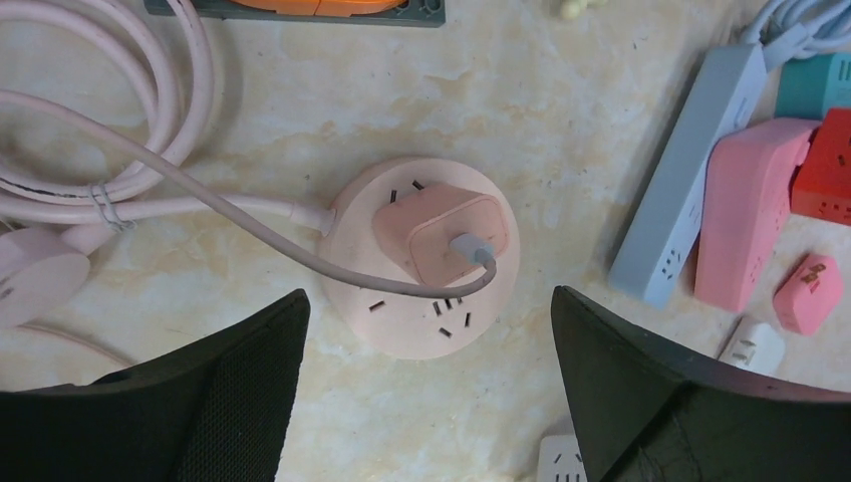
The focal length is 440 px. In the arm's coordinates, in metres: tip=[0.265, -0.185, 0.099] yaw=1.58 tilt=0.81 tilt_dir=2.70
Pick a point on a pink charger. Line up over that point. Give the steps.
Pink charger: pixel (758, 156)
Spot straight below the gripper: (383, 265)
Error right in the image ≈ 0.210 m
Error up in the image ≈ 0.052 m
Image right, in the arm's axes = (cos(yaw), sin(yaw)) = (cos(1.58), sin(1.58)) = (-0.009, 1.000)
Image up, in the arm's axes = (-sin(yaw), cos(yaw)) = (-1.000, -0.009)
Move = error right × image right + error up × image up = 0.210 × (-0.009, 1.000) + 0.052 × (-1.000, -0.009) = (-0.054, 0.210) m
New position = tip + move = (0.265, -0.185) + (-0.054, 0.210) = (0.211, 0.025) m
Length of the move = √((-0.054)² + 0.210²) = 0.217 m
Already lined up (within 0.02 m)? 0.217 ≥ 0.02, so no
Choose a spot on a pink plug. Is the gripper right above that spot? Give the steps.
Pink plug: pixel (808, 296)
Spot straight below the gripper: (383, 265)
Error right in the image ≈ 0.388 m
Error up in the image ≈ -0.065 m
Image right, in the arm's axes = (cos(yaw), sin(yaw)) = (cos(1.58), sin(1.58)) = (-0.009, 1.000)
Image up, in the arm's axes = (-sin(yaw), cos(yaw)) = (-1.000, -0.009)
Move = error right × image right + error up × image up = 0.388 × (-0.009, 1.000) + (-0.065) × (-1.000, -0.009) = (0.062, 0.389) m
New position = tip + move = (0.265, -0.185) + (0.062, 0.389) = (0.327, 0.204) m
Length of the move = √(0.062² + 0.389²) = 0.394 m
Lined up (within 0.02 m)? 0.394 ≥ 0.02, so no
